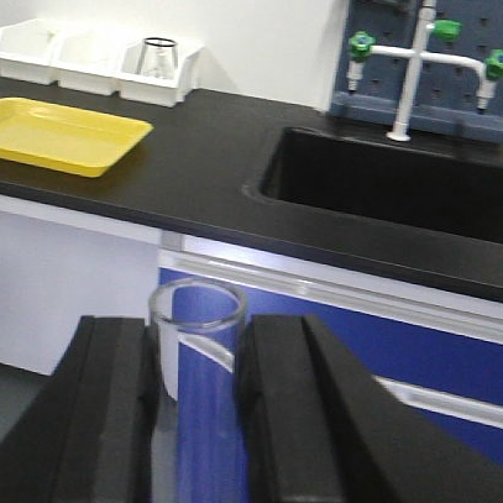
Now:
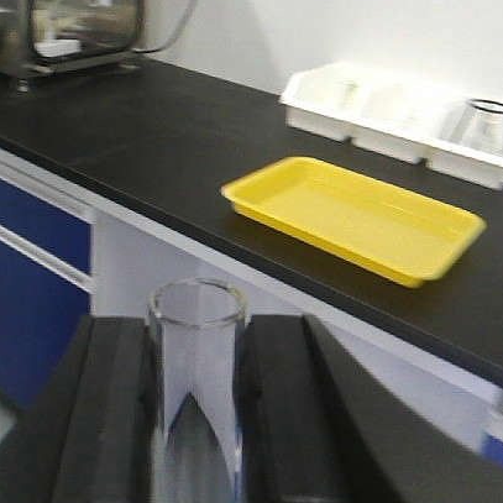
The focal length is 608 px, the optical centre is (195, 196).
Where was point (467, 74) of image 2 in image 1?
[142, 19]
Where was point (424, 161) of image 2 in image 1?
[117, 92]
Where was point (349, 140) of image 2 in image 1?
[55, 83]
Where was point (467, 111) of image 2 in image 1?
[143, 48]
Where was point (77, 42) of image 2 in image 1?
out of view
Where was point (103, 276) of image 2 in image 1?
out of view
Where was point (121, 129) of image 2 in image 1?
out of view
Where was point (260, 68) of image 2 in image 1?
out of view
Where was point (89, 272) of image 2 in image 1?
out of view
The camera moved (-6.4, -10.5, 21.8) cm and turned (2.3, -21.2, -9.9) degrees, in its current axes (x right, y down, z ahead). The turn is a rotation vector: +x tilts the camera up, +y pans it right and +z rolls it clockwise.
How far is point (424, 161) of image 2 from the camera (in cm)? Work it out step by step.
Same point in image 1: (117, 92)
Lens distortion: small
With the camera's turn undone = (117, 92) rotated by (-2.3, 21.2, 9.9) degrees = (362, 122)
Disparity in x = 362 − 424 = -62 px
Pixels from centre = 362 − 195 = 167 px
Depth = (focal length × move right − pixels from centre × move ahead) / disparity = (608 × (-6.4) − 167 × 21.8) / (-62) = (-3891.2 − 3640.6) / (-62) = -7531.8 / (-62) = 121.5 cm
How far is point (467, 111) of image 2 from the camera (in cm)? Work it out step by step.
Same point in image 1: (143, 48)
Lens distortion: small
With the camera's turn undone = (143, 48) rotated by (-2.3, 21.2, 9.9) degrees = (397, 81)
Disparity in x = 397 − 467 = -70 px
Pixels from centre = 397 − 195 = 202 px
Depth = (focal length × move right − pixels from centre × move ahead) / disparity = (608 × (-6.4) − 202 × 21.8) / (-70) = (-3891.2 − 4403.6) / (-70) = -8294.8 / (-70) = 118.5 cm
